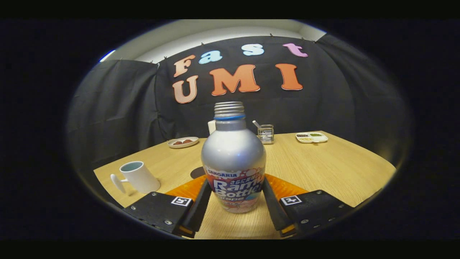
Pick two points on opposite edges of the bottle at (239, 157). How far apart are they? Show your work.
Actual span ≈ 6.0 cm
Endpoints: (201, 157), (265, 157)
Apparent span = 265 - 201 = 64 px
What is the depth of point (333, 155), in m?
0.297
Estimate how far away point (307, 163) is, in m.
0.297
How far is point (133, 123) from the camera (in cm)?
75.0
